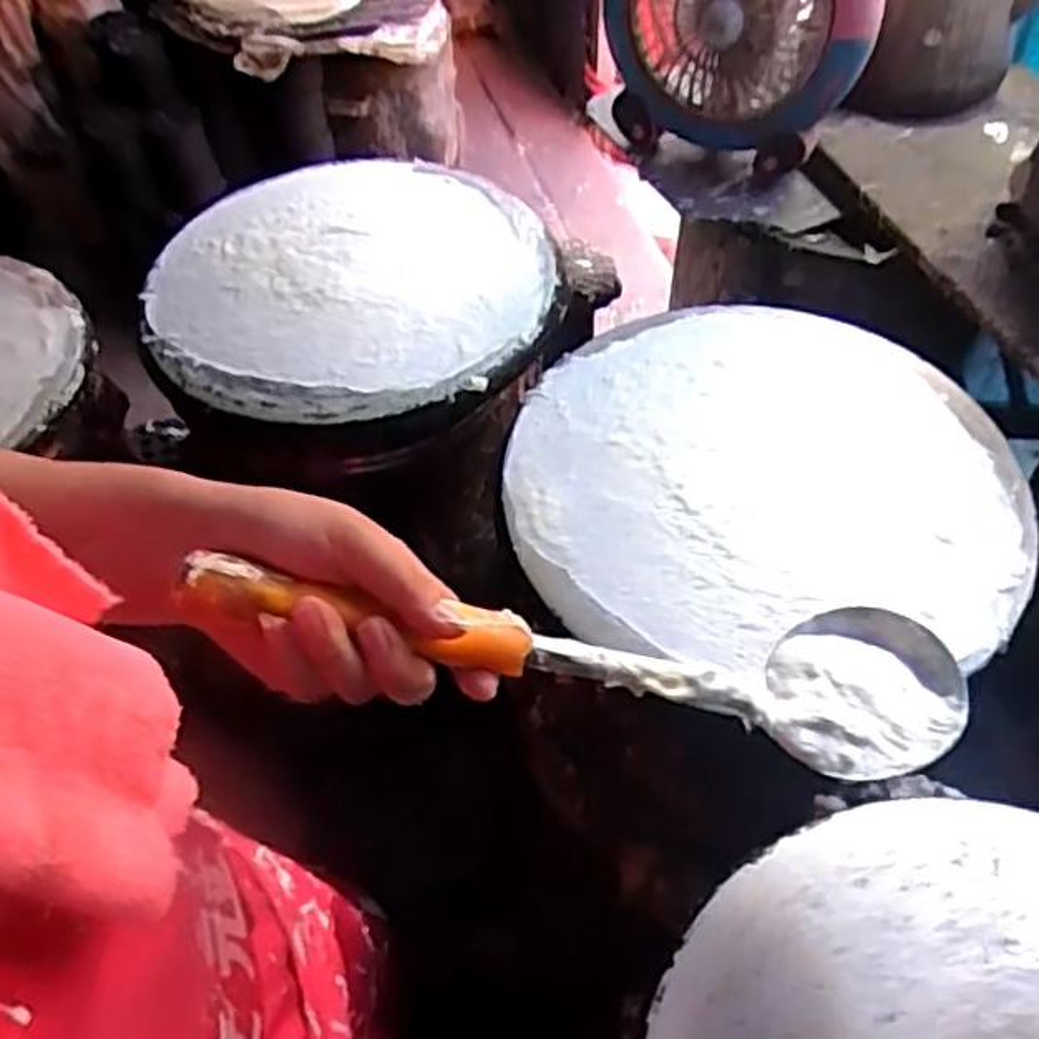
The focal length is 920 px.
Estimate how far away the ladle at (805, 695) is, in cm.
41.4
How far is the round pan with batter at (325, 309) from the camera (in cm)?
84.7
